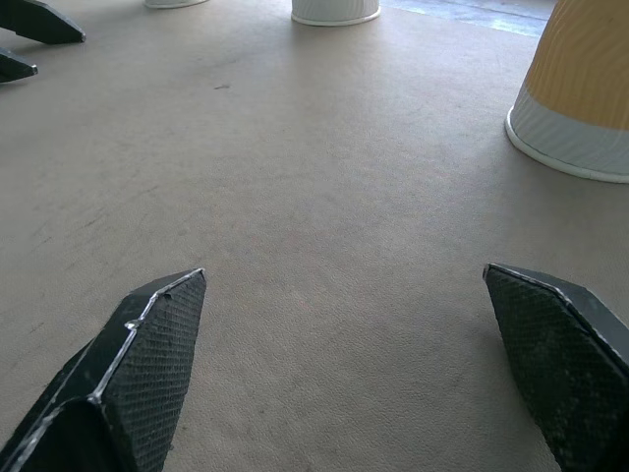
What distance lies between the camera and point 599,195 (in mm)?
131

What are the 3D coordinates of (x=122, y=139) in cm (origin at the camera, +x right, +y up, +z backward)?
(-9.0, 4.7, -18.8)

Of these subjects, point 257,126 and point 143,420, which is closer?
point 143,420

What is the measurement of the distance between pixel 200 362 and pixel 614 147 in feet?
0.492

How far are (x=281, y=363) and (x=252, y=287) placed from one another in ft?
0.087

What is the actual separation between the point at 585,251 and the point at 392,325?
6.4 cm

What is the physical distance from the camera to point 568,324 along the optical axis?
0.222 ft

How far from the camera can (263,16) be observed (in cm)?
30.6

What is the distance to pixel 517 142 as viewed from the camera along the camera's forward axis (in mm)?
153

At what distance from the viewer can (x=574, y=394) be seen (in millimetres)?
66

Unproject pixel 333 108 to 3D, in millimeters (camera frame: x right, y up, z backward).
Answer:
(13, 62, -189)

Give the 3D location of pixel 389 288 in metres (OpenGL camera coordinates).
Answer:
(0.024, -0.016, -0.110)

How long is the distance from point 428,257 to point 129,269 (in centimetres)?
9.6

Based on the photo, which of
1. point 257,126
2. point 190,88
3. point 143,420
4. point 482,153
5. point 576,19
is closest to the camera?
point 143,420

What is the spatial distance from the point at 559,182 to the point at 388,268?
0.250ft

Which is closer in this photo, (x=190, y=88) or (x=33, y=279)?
(x=33, y=279)

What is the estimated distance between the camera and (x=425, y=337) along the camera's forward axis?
0.099 m

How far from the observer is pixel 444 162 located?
150 mm

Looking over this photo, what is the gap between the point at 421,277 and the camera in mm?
112

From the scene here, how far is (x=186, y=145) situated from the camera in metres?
0.178

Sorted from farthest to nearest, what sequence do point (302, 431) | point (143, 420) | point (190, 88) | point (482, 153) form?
point (190, 88) > point (482, 153) > point (302, 431) > point (143, 420)

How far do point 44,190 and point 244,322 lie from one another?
117mm

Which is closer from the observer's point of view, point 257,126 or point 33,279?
point 33,279
